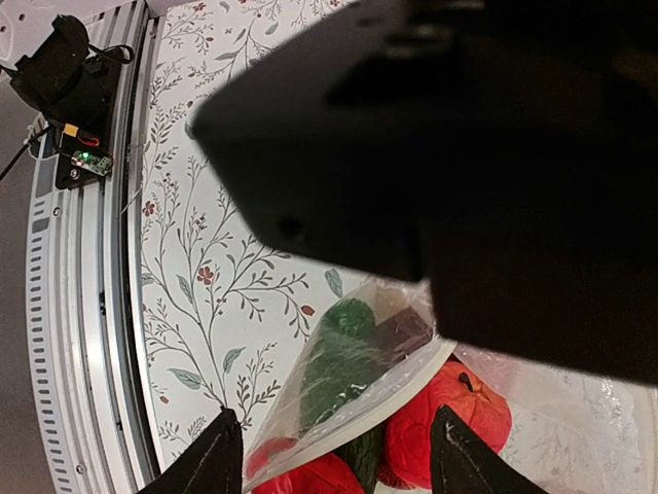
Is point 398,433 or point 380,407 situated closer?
point 380,407

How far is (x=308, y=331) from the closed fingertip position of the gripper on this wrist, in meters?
0.198

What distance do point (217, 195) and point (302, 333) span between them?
150 millimetres

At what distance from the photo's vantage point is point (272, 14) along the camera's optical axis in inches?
14.90

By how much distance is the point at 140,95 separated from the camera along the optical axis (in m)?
0.348

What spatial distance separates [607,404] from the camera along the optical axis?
0.272 m

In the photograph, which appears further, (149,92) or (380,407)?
(149,92)

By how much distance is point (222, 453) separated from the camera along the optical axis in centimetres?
7.6

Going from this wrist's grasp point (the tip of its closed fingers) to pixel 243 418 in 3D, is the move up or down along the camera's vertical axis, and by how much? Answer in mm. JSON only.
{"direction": "down", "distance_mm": 96}

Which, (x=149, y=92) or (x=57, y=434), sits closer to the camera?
(x=57, y=434)

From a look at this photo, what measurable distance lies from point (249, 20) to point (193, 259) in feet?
1.015

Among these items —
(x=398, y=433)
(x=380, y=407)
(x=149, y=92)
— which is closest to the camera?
(x=380, y=407)

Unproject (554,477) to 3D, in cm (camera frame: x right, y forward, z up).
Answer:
(23.2, 25.5, -24.0)

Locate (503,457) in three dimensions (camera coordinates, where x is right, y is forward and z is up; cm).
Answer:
(16.4, 26.2, -20.2)

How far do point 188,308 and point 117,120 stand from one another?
0.770 feet

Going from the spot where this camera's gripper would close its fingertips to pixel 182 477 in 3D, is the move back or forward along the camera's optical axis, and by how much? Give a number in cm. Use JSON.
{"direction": "back", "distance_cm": 3.5}

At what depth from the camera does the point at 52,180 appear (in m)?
0.316

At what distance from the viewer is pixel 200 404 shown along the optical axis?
27.0 cm

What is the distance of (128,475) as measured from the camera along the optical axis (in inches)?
9.72

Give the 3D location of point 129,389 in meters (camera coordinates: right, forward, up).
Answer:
(-0.189, 0.272, -0.136)

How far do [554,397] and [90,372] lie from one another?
457 mm

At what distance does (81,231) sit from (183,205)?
0.403 feet

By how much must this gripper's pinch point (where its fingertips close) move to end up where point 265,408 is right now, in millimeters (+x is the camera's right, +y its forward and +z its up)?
(-56, 179, -87)

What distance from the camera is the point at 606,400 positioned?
274 mm

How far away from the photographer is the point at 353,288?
0.299 meters

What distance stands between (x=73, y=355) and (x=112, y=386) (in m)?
0.054

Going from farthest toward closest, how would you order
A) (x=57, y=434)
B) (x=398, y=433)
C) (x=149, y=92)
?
(x=149, y=92), (x=57, y=434), (x=398, y=433)
